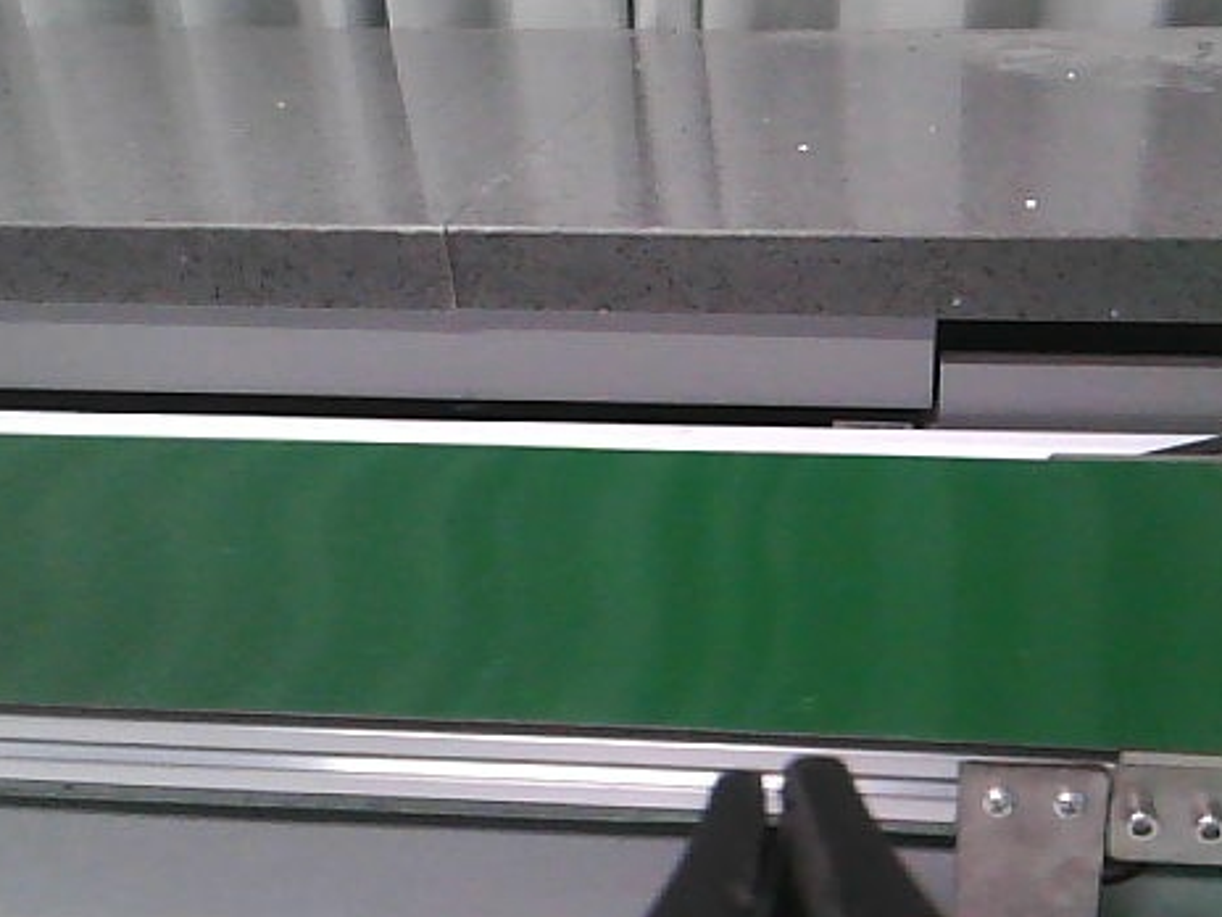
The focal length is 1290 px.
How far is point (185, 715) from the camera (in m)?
0.310
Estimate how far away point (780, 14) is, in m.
1.177
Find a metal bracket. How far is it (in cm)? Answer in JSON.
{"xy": [1031, 818], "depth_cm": 29.7}
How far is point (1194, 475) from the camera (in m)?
0.410
